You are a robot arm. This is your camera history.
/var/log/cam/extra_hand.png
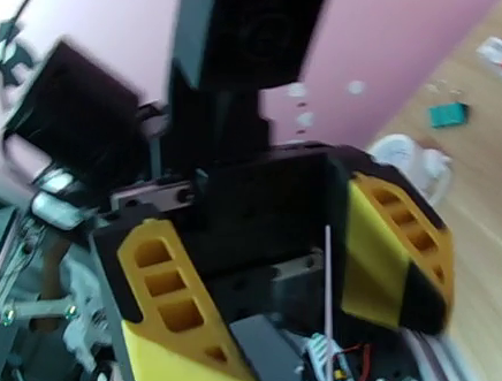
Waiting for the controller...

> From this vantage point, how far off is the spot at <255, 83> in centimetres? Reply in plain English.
Looks like 16.3 cm.
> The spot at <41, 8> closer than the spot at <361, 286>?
No
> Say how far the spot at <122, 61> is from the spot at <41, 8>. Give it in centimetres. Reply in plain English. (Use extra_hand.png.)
Approximately 15.1 cm.
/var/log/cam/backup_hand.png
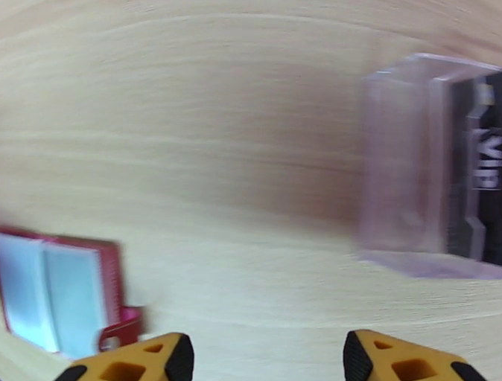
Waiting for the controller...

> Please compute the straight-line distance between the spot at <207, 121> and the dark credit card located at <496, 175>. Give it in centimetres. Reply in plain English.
I get 15.8 cm.
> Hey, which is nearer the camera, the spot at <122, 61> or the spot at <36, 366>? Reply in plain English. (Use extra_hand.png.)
the spot at <122, 61>
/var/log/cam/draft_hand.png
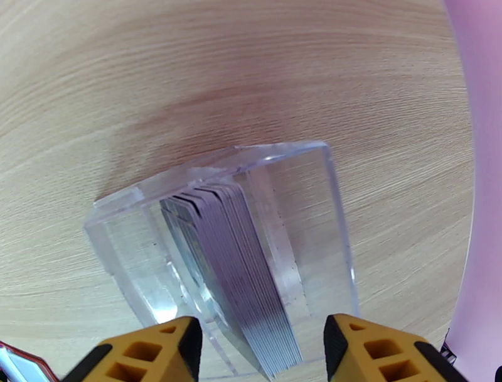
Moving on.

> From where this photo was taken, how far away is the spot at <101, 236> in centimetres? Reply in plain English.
Looks like 13.7 cm.
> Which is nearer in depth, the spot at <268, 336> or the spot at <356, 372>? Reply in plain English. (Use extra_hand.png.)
It looks like the spot at <356, 372> is nearer.
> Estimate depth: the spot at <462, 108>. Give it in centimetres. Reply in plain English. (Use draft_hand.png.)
It's roughly 16.5 cm from the lens.
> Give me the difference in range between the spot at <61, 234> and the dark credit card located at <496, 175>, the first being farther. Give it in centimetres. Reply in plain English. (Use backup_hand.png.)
Looks like 8.8 cm.
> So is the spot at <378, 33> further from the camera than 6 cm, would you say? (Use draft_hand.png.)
Yes
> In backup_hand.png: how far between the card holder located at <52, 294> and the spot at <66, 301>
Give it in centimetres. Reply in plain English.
~1.4 cm
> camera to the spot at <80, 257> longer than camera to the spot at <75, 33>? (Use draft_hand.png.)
Yes
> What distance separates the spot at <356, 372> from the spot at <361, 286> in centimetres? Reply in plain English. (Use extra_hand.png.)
roughly 31.7 cm
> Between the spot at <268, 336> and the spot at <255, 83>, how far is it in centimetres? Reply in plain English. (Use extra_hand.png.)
That's roughly 52.2 cm.
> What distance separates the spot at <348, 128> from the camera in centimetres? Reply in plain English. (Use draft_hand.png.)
Around 15.0 cm.
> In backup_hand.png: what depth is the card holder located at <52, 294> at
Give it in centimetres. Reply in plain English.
About 18.9 cm.
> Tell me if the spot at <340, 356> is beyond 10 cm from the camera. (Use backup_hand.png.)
Yes
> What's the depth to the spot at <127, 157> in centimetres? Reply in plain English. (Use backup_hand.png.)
18.8 cm from the camera.
